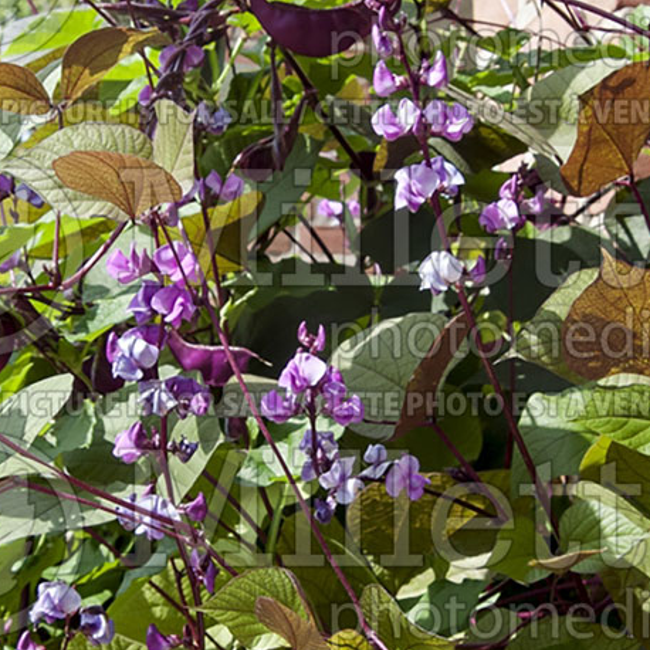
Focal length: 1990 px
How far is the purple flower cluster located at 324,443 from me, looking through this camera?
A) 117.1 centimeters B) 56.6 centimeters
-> A)
